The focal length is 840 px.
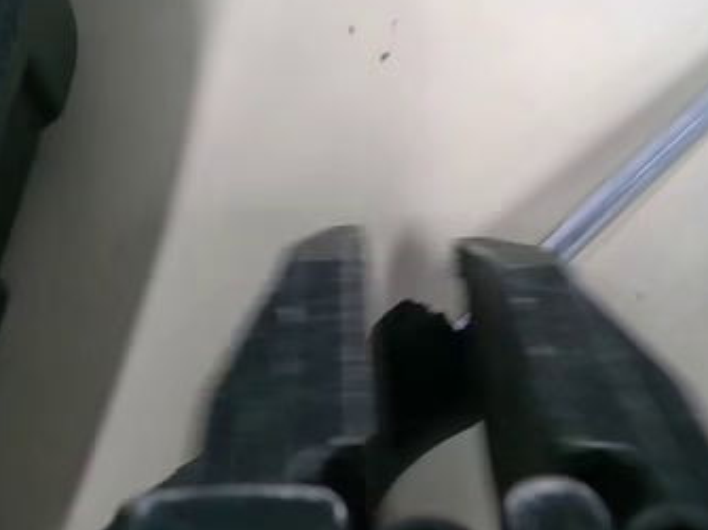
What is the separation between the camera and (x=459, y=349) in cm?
10.8

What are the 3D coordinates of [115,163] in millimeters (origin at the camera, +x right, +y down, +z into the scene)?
(-38, -16, 132)

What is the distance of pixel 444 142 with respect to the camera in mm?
133

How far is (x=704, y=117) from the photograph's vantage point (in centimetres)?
13.0

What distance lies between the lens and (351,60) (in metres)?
0.14

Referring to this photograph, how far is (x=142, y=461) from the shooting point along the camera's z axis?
4.39 inches

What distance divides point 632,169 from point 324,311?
0.225 feet

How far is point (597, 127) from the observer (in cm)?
13.2

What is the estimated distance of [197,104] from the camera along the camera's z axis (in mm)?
137

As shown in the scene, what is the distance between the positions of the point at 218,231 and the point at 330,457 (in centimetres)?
6.6

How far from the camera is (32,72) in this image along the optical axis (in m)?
0.11

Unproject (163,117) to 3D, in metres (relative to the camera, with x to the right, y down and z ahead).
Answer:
(-0.031, -0.024, 0.136)

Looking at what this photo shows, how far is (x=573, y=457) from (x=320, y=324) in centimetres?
2.6

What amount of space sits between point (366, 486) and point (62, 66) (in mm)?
86

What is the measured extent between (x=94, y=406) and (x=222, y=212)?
0.04 metres

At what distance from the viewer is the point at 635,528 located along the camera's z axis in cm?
6.7

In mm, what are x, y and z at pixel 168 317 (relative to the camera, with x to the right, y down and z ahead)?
(-27, 7, 121)
